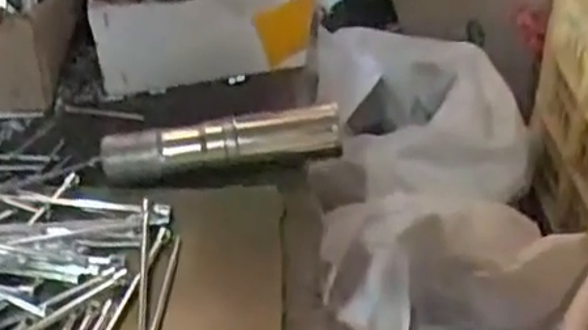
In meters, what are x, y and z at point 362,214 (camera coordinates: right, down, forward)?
(0.065, 0.048, 0.795)

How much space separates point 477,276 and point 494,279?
0.56 inches

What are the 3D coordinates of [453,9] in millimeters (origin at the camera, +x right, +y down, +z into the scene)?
(236, -231, 1218)

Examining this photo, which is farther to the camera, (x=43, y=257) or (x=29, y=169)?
(x=29, y=169)

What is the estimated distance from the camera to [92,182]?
404 mm

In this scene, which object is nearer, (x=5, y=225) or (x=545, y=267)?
(x=5, y=225)

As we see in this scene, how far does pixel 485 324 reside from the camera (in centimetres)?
77.6

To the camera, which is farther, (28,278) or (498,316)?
(498,316)

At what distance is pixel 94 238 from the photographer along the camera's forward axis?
1.231 feet

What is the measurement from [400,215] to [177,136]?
411 mm

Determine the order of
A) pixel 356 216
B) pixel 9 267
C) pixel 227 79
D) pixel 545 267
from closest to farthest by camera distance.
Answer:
pixel 9 267, pixel 227 79, pixel 545 267, pixel 356 216

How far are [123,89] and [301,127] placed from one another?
0.122 m

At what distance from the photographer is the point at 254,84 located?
473 mm

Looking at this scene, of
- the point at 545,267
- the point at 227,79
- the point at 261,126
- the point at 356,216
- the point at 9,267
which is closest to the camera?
the point at 9,267

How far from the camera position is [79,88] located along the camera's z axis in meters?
0.463

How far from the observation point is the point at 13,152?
1.417ft

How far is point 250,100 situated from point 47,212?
148 millimetres

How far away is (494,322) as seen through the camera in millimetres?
772

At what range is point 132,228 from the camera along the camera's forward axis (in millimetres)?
378

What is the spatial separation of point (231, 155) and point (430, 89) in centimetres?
65.3

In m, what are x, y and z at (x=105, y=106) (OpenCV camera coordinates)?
(-0.108, -0.034, 0.455)

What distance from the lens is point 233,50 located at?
44.8 cm

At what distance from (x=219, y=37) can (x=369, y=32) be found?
0.624 meters
